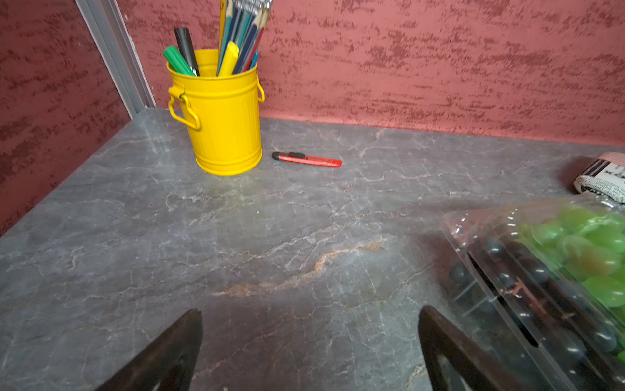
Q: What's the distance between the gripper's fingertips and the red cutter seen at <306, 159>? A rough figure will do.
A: Looks like 25 centimetres.
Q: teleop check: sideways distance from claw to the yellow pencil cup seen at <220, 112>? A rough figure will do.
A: I'd say 10 centimetres left.
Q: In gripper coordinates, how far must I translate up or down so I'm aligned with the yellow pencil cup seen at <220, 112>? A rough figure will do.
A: Move 5 centimetres up.
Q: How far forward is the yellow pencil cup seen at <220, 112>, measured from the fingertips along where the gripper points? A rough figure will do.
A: 19 centimetres along the approach axis.
